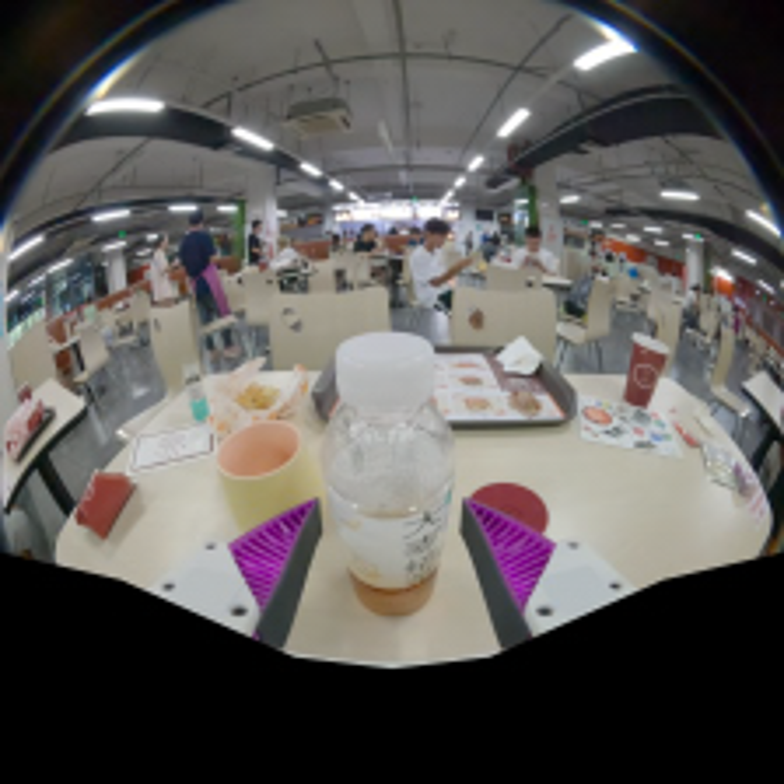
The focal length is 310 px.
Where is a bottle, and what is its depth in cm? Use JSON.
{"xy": [386, 460], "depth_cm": 12.1}
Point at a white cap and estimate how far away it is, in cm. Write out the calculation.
Position in the image: (376, 372)
Edges: (337, 372), (432, 372)
Span in the image = 432 − 337 = 95 px
Real span ≈ 3.6 cm
Distance from the camera = focal length × real span ÷ span in the image = 310 × 3.6 ÷ 95 = 11.7 cm
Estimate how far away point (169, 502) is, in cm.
28.4
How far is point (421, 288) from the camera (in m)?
2.482
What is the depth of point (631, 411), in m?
0.431
